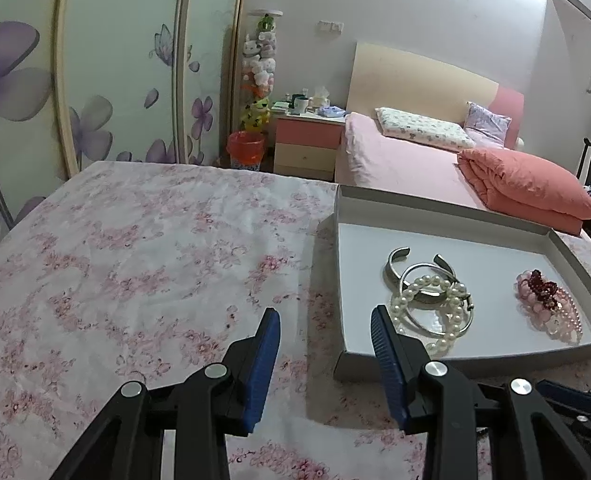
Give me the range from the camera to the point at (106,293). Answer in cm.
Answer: 20.3
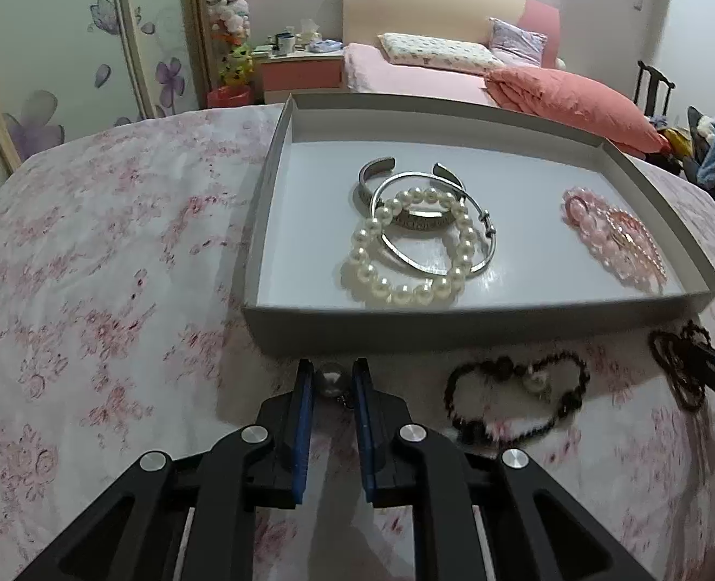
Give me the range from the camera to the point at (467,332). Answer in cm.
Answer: 12.3
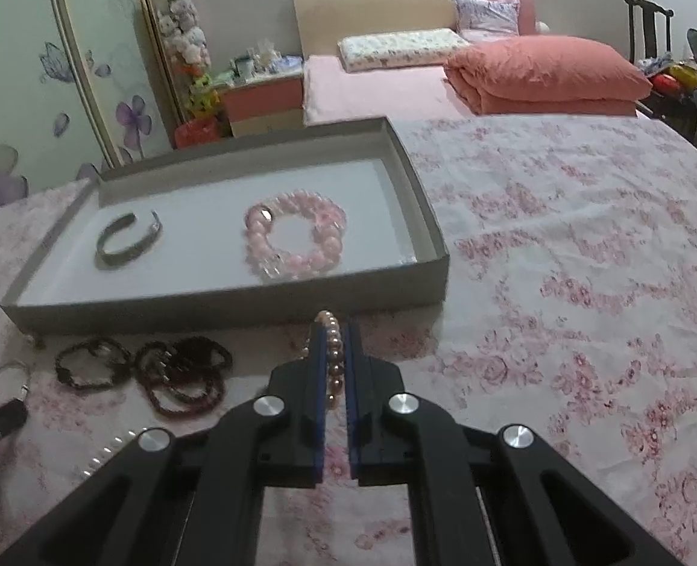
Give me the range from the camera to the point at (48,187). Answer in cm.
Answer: 98.0
